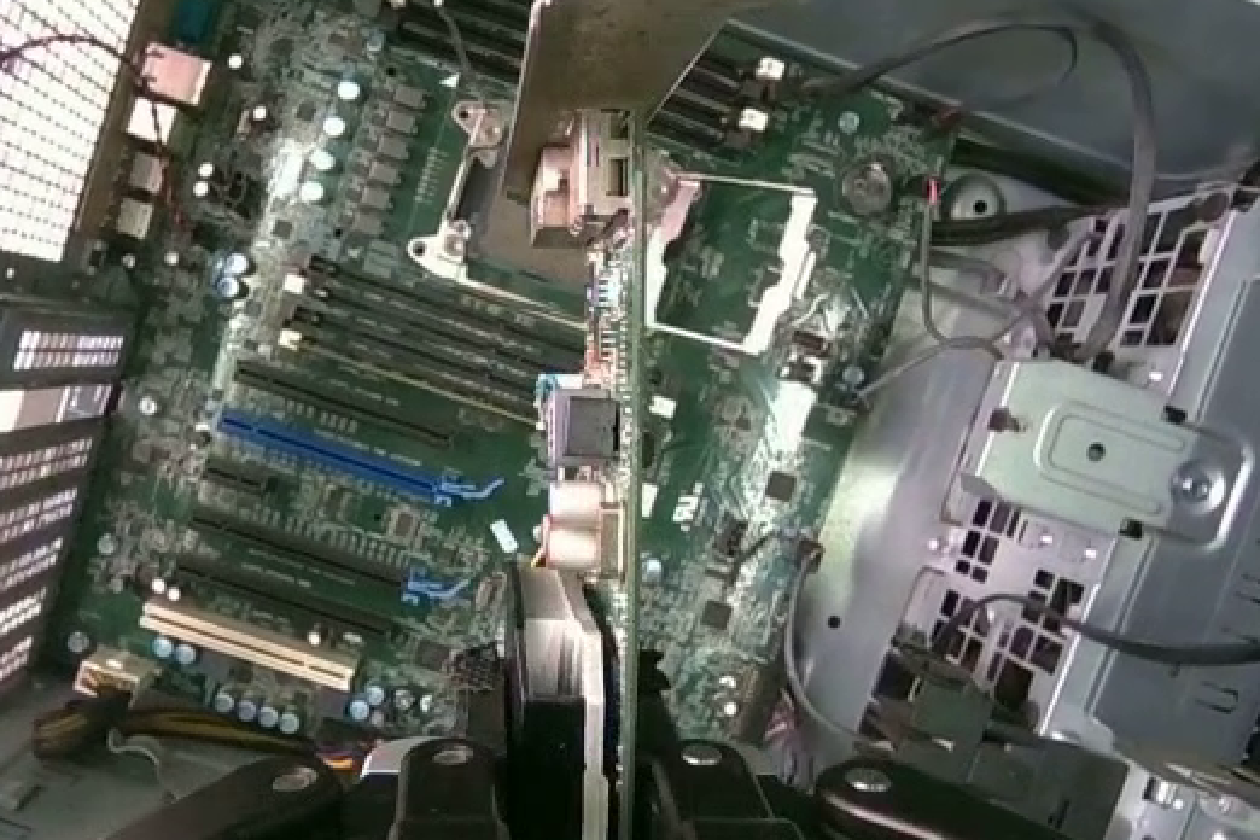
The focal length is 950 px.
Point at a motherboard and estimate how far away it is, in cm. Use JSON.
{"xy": [365, 397], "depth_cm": 37.3}
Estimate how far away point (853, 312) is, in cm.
38.0
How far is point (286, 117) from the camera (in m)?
0.369
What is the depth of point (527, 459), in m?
0.378
